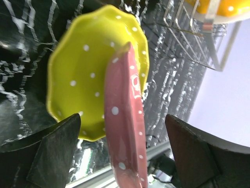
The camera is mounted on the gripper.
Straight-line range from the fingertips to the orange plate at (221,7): 23.2 centimeters.
